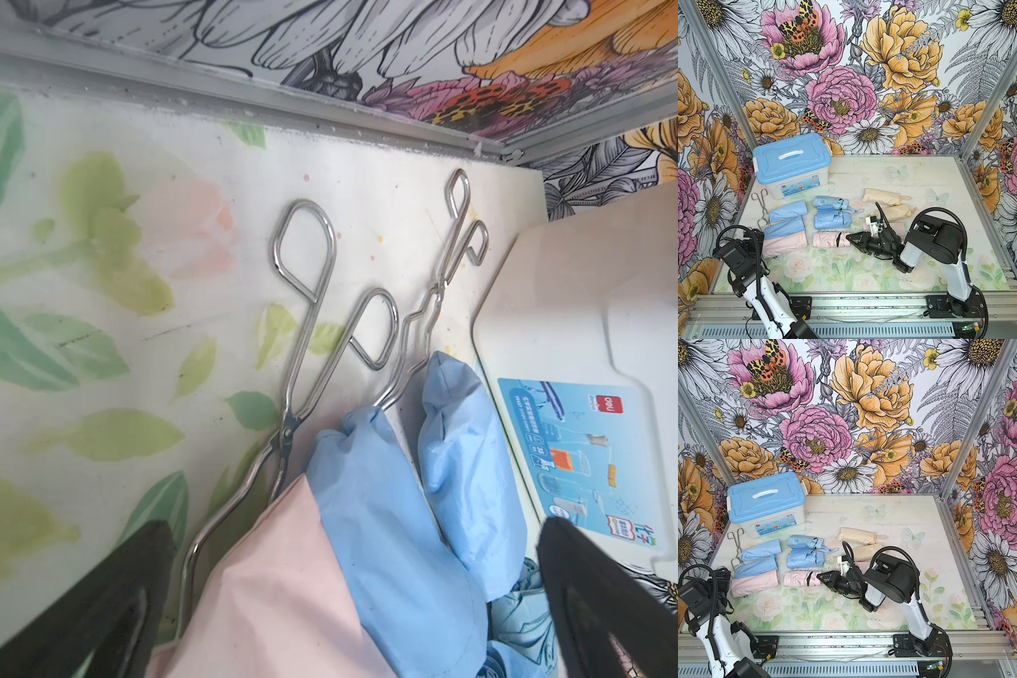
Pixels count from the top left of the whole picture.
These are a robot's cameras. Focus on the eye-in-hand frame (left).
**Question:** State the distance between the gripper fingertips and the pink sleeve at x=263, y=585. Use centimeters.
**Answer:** roughly 5.2cm

